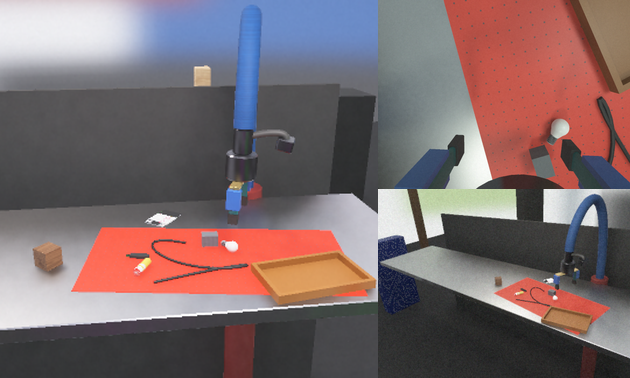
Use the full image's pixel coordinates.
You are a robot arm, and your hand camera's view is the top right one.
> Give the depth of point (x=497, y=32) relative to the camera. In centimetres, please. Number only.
18.8
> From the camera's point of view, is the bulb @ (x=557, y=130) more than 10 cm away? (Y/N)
Y.
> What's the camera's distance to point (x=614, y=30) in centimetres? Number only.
18.5
